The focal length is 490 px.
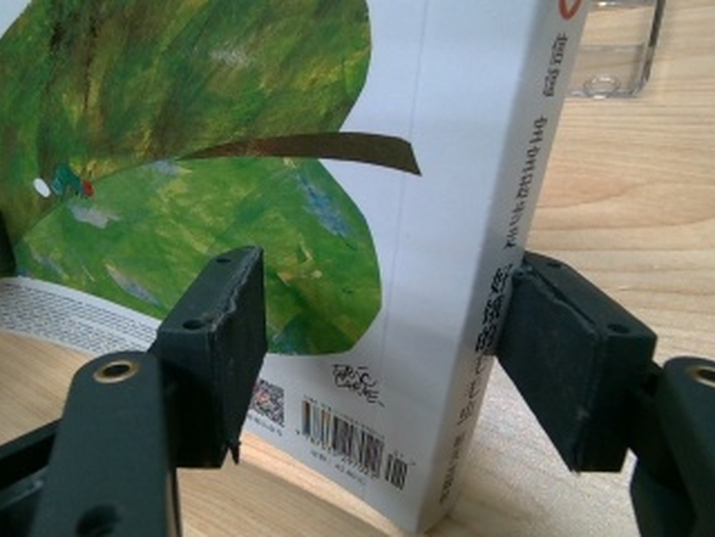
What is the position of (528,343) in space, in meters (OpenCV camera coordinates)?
(0.030, 0.013, 0.085)

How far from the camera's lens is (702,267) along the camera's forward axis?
15.6cm

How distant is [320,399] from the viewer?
0.343ft

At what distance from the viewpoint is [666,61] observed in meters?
0.237

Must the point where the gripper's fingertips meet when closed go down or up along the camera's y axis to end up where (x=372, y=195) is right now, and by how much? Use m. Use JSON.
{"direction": "up", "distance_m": 0.018}

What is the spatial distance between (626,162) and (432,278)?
0.516 feet

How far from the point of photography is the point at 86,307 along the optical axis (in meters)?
0.150

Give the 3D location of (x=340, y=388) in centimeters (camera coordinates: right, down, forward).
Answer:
(-0.3, 2.4, 9.9)

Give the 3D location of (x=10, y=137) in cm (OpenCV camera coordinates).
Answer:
(-9.1, -3.4, 12.3)

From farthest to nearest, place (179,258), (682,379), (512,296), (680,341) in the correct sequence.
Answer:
(680,341) → (179,258) → (512,296) → (682,379)

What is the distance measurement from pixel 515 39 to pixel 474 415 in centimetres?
6.8

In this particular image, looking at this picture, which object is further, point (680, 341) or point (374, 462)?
point (680, 341)

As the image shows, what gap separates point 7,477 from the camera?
63 mm

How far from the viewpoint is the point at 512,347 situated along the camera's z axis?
3.55 inches

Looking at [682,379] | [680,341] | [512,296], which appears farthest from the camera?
[680,341]

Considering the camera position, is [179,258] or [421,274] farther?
[179,258]

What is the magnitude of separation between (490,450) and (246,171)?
0.324 feet

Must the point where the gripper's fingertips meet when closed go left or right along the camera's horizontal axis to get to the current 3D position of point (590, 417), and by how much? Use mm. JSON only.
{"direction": "right", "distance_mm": 29}

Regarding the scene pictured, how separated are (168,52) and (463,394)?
0.084 m

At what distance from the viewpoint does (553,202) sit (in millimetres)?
192

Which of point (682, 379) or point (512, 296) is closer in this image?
point (682, 379)

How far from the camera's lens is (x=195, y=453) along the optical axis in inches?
2.87

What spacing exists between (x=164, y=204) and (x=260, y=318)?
0.118ft

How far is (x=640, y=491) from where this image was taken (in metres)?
0.070

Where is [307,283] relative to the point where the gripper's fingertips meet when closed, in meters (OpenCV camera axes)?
(-0.015, -0.004, -0.019)

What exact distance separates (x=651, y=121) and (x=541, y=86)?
0.586 feet

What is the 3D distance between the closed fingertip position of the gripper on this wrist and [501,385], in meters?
0.057
